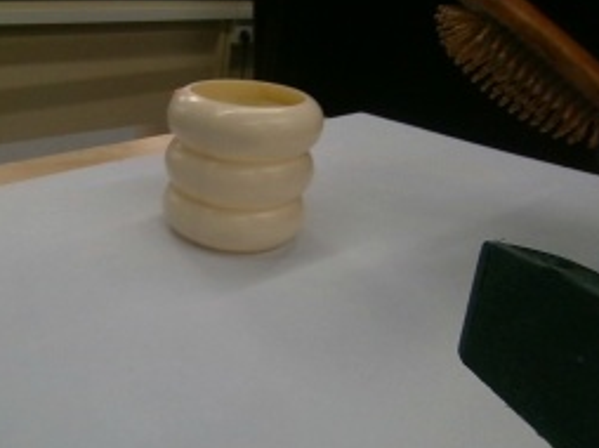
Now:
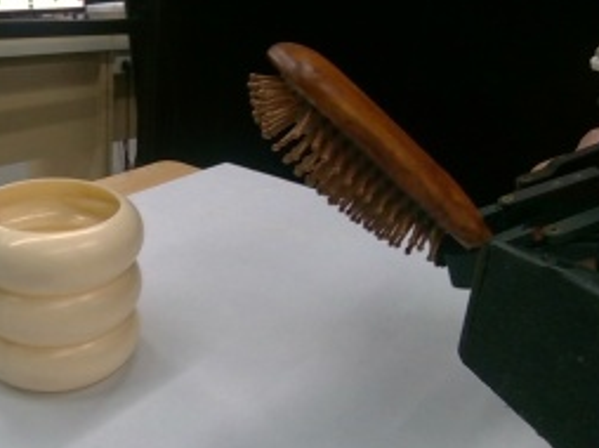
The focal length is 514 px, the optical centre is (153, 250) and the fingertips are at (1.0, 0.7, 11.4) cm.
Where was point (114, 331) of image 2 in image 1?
[288, 205]
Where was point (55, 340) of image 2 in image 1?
[242, 204]
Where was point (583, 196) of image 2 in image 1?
out of view
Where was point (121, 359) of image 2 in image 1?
[287, 235]
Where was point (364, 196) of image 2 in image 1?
[533, 87]
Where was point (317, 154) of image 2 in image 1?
[493, 56]
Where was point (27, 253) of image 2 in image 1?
[231, 122]
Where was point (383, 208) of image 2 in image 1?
[549, 96]
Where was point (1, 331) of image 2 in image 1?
[197, 192]
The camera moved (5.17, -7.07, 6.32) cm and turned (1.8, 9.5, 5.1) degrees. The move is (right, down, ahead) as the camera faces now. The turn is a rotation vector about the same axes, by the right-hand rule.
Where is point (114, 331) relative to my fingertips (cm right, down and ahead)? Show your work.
In image 1: (288, 205)
Lens distortion: small
Without the rotation = (288, 205) rotated by (-1.8, -9.5, -5.1) degrees = (196, 215)
Disparity in y = 215 - 331 = -116 px
Pixels from centre = 215 - 250 = -35 px
Depth = (focal length * move down - pixels from centre * move ahead) / disparity = (514 * (-7.07) - (-35) * 6.32) / (-116) = (-3633.98 - (-221.2)) / (-116) = -3412.78 / (-116) = 29.4 cm
Right of the camera = (x - centre x) * depth / focal length = (114 - 153) * 29.4 / 514 = -2.2 cm
Down from the camera = (y - centre y) * depth / focal length = (331 - 250) * 29.4 / 514 = 4.6 cm
Offset = (right, down, depth) - fingertips = (-2.2, 4.6, 29.4) - (1.0, 0.7, 11.4) = (-3.2, 3.9, 18.0) cm
Between the fingers? no
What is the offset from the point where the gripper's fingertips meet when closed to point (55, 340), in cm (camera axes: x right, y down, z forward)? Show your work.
In image 1: (242, 204)
Lens distortion: small
Without the rotation = (242, 204) rotated by (-1.8, -9.5, -5.1) degrees = (152, 217)
Disparity in y = 217 - 340 = -123 px
Pixels from centre = 217 - 250 = -33 px
Depth = (focal length * move down - pixels from centre * move ahead) / disparity = (514 * (-7.07) - (-33) * 6.32) / (-123) = (-3633.98 - (-208.56)) / (-123) = -3425.42 / (-123) = 27.8 cm
Right of the camera = (x - centre x) * depth / focal length = (55 - 153) * 27.8 / 514 = -5.3 cm
Down from the camera = (y - centre y) * depth / focal length = (340 - 250) * 27.8 / 514 = 4.9 cm
Offset = (right, down, depth) - fingertips = (-5.3, 4.9, 27.8) - (1.0, 0.7, 11.4) = (-6.3, 4.2, 16.4) cm
Between the fingers? no
